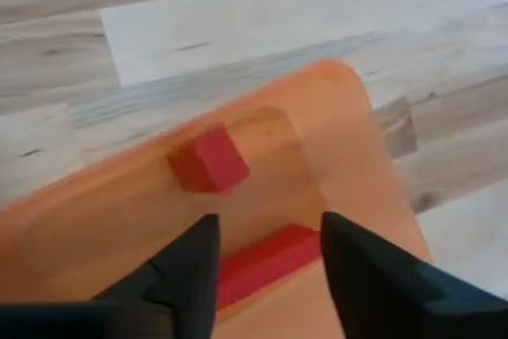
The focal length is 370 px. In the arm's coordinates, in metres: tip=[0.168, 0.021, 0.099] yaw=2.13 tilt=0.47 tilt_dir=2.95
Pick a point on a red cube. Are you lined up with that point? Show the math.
Red cube: pixel (208, 161)
Where the gripper would land: (191, 197)
Gap right in the image ≈ 0.000 m
Gap up in the image ≈ 0.020 m
Image right, in the arm's axes = (cos(yaw), sin(yaw)) = (cos(2.13), sin(2.13)) = (-0.531, 0.848)
Image up, in the arm's axes = (-sin(yaw), cos(yaw)) = (-0.848, -0.531)
Move = gap right · image right + gap up · image up = 0.000 · (-0.531, 0.848) + 0.020 · (-0.848, -0.531) = (-0.017, -0.011) m
Target = tip + move = (0.168, 0.021) + (-0.017, -0.011) = (0.151, 0.010) m
Distance to move = √((-0.017)² + (-0.011)²) = 0.02025 m
Lined up (within 0.02 m)? 0.02025 ≥ 0.02, so no
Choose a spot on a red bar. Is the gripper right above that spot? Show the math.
Red bar: pixel (260, 264)
Where the gripper would land: (191, 197)
Gap right in the image ≈ 0.032 m
Gap up in the image ≈ -0.035 m
Image right, in the arm's axes = (cos(yaw), sin(yaw)) = (cos(2.13), sin(2.13)) = (-0.531, 0.848)
Image up, in the arm's axes = (-sin(yaw), cos(yaw)) = (-0.848, -0.531)
Move = gap right · image right + gap up · image up = 0.032 · (-0.531, 0.848) + (-0.035) · (-0.848, -0.531) = (0.013, 0.046) m
Target = tip + move = (0.168, 0.021) + (0.013, 0.046) = (0.181, 0.067) m
Distance to move = √(0.013² + 0.046²) = 0.048 m
Lined up (within 0.02 m)? 0.048 ≥ 0.02, so no
